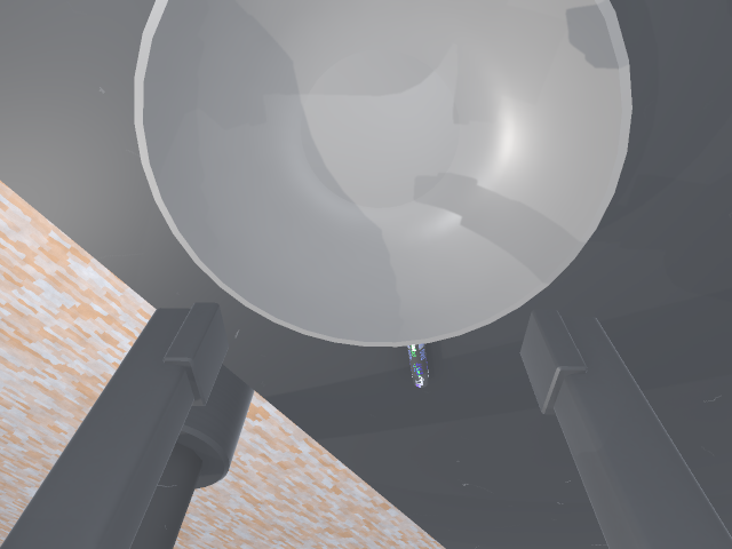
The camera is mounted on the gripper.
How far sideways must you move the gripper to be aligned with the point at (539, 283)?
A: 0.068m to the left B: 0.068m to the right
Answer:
B
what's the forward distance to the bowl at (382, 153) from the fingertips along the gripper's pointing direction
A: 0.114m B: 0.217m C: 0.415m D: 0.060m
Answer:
A
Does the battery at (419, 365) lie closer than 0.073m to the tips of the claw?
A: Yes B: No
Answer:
B
